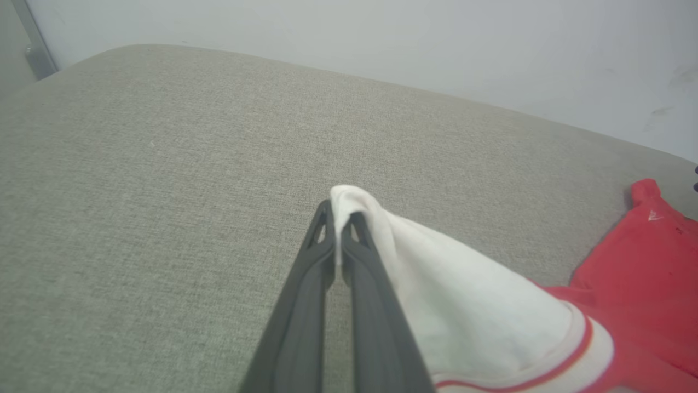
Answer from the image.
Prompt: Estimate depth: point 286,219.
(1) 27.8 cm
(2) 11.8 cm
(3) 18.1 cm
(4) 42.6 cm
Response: (3)

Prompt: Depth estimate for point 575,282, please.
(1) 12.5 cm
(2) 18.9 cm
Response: (2)

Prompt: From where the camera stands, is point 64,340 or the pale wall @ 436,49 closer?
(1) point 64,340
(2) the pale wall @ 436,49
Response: (1)

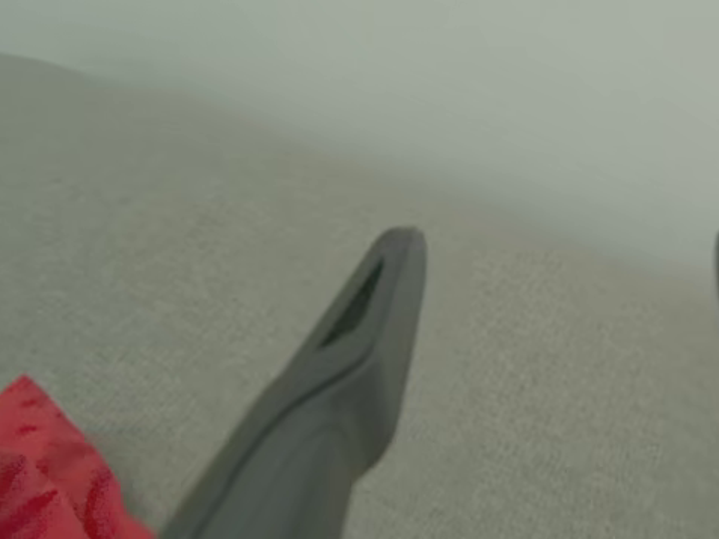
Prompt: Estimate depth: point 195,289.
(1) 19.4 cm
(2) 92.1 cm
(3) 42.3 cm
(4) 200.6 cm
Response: (3)

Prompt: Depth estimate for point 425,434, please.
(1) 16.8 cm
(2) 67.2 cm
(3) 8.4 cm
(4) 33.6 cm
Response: (4)

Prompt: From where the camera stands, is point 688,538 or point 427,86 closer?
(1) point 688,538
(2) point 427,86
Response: (1)

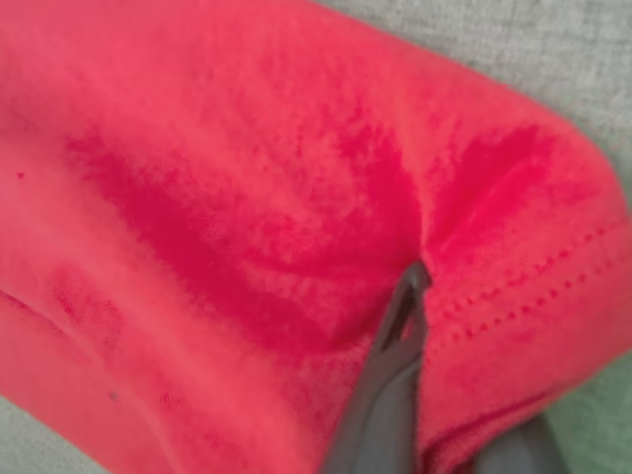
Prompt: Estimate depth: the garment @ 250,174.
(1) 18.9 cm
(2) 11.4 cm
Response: (2)

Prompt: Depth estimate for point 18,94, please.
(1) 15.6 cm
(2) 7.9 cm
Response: (1)

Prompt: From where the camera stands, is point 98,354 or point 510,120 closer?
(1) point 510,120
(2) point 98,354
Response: (1)

